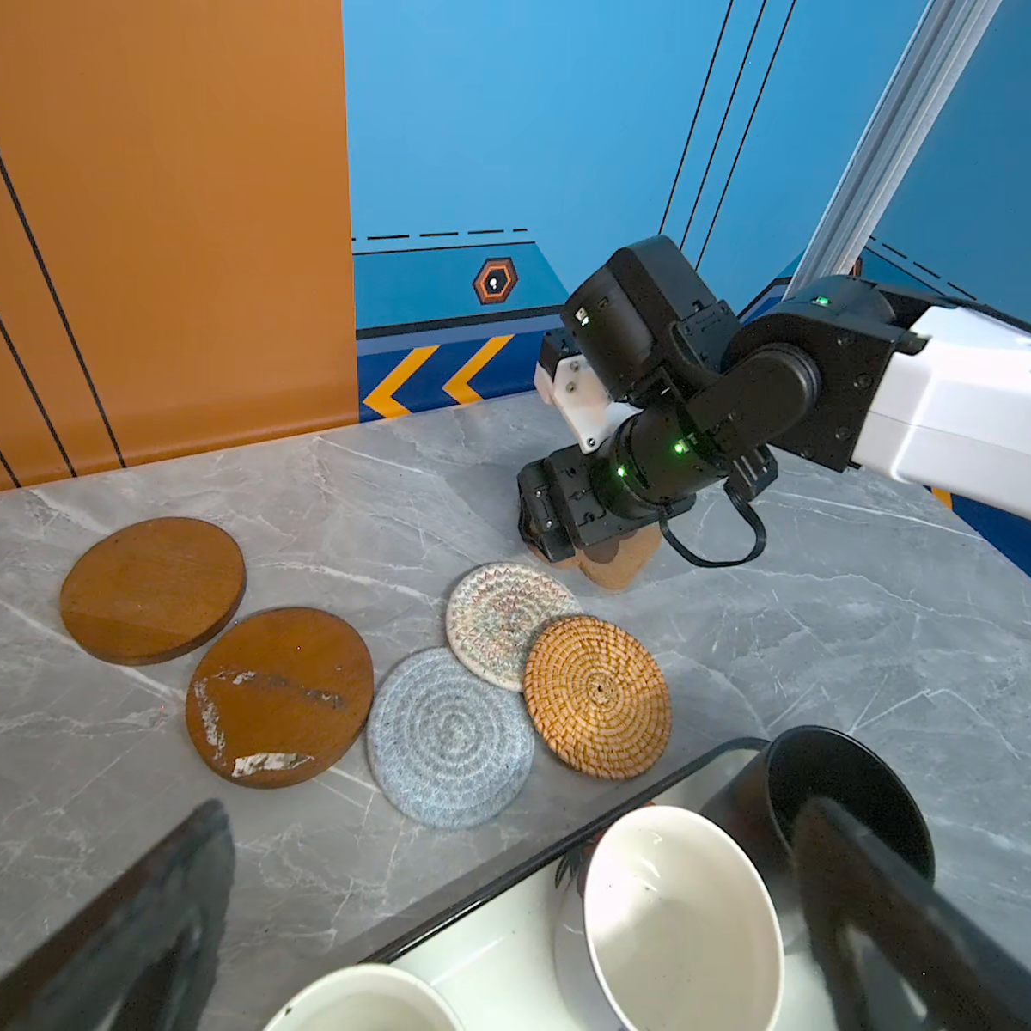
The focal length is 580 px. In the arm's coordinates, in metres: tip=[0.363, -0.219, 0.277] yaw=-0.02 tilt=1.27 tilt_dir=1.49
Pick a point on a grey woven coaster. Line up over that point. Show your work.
Grey woven coaster: pixel (448, 732)
Spot straight below the gripper: (434, 1002)
Gap right in the picture ≈ 0.004 m
Gap up in the picture ≈ 0.139 m
Picture right, in the arm's axes = (cos(yaw), sin(yaw)) = (cos(-0.02), sin(-0.02)) = (1.000, -0.020)
Picture up, in the arm's axes = (-sin(yaw), cos(yaw)) = (0.020, 1.000)
Move = gap right × picture right + gap up × picture up = 0.004 × (1.000, -0.020) + 0.139 × (0.020, 1.000) = (0.007, 0.139) m
New position = tip + move = (0.363, -0.219) + (0.007, 0.139) = (0.370, -0.080) m
Distance to move = √(0.007² + 0.139²) = 0.139 m
Lined up before moving (within 0.02 m)? 0.139 ≥ 0.02, so no
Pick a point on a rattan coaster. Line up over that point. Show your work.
Rattan coaster: pixel (598, 692)
Spot straight below the gripper: (434, 1002)
Gap right in the picture ≈ 0.105 m
Gap up in the picture ≈ 0.169 m
Picture right, in the arm's axes = (cos(yaw), sin(yaw)) = (cos(-0.02), sin(-0.02)) = (1.000, -0.020)
Picture up, in the arm's axes = (-sin(yaw), cos(yaw)) = (0.020, 1.000)
Move = gap right × picture right + gap up × picture up = 0.105 × (1.000, -0.020) + 0.169 × (0.020, 1.000) = (0.108, 0.167) m
New position = tip + move = (0.363, -0.219) + (0.108, 0.167) = (0.471, -0.052) m
Distance to move = √(0.108² + 0.167²) = 0.199 m
Lined up before moving (within 0.02 m)? 0.199 ≥ 0.02, so no
